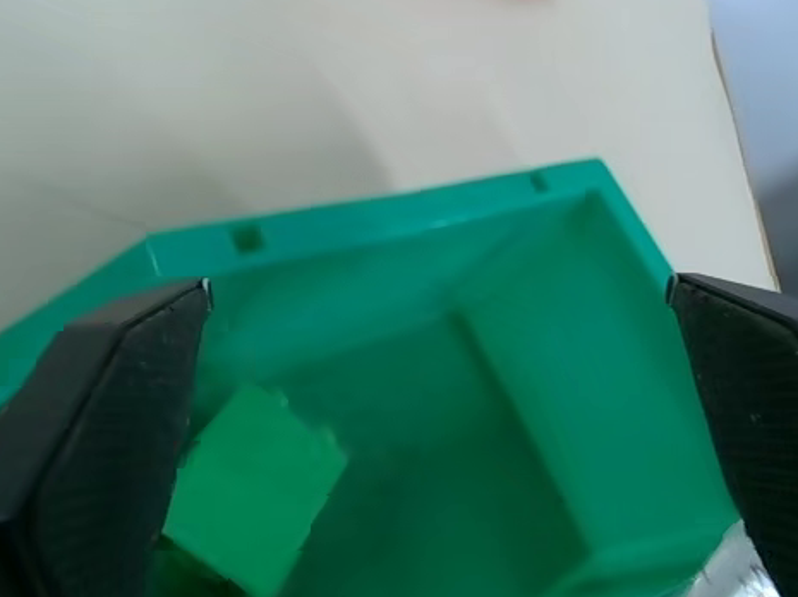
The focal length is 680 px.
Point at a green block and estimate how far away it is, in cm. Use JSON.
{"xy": [258, 476], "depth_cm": 16.4}
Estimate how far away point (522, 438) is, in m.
0.257
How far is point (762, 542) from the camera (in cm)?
7.8
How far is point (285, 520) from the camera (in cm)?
16.2
